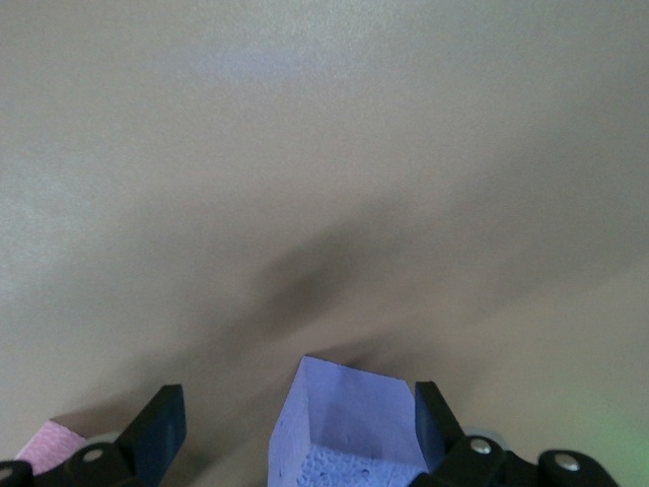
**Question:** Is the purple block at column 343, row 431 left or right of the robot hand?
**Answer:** Right, I think.

